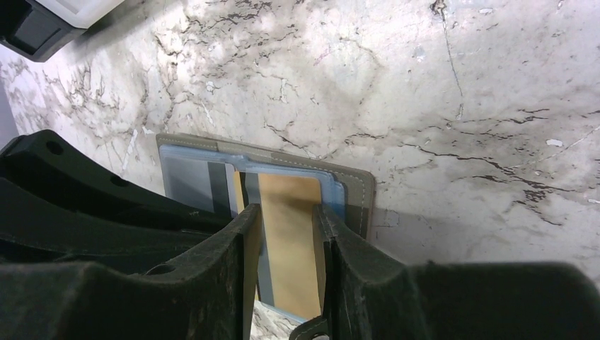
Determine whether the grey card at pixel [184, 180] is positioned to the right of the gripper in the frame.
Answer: no
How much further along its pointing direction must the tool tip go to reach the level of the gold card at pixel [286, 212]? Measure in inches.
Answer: 0.3 in
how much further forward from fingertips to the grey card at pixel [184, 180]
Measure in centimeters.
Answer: 5.5 cm
